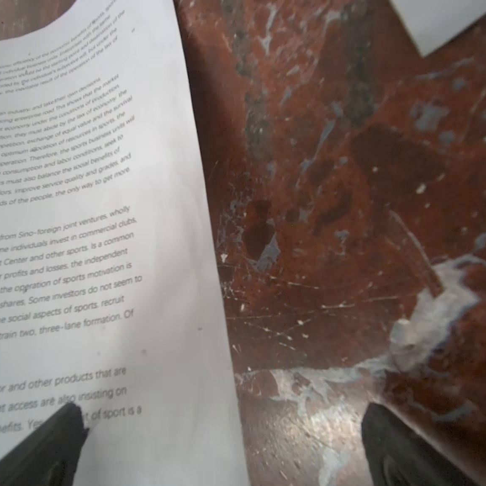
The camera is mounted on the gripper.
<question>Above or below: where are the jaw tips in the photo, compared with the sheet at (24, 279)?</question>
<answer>below</answer>
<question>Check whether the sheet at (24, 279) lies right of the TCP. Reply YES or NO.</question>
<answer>NO</answer>
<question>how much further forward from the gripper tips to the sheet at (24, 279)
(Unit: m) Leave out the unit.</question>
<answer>0.056</answer>
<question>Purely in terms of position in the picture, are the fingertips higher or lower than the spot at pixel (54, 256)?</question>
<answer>lower</answer>
